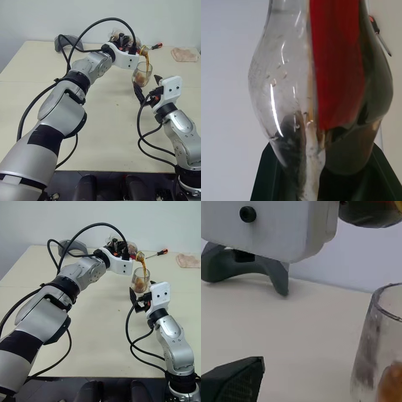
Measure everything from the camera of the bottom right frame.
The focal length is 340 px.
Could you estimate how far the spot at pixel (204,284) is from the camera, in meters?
approx. 0.692 metres
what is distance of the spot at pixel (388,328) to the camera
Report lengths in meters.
approx. 0.144 metres
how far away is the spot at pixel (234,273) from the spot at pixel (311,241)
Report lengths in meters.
approx. 0.580 metres
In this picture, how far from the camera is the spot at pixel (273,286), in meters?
approx. 0.629 metres
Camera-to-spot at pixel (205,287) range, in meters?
approx. 0.678 metres
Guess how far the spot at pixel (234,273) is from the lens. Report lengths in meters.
approx. 0.686 metres
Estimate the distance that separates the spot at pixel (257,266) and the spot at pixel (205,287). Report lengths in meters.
approx. 0.106 metres
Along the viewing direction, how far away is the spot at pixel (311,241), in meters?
approx. 0.122 metres
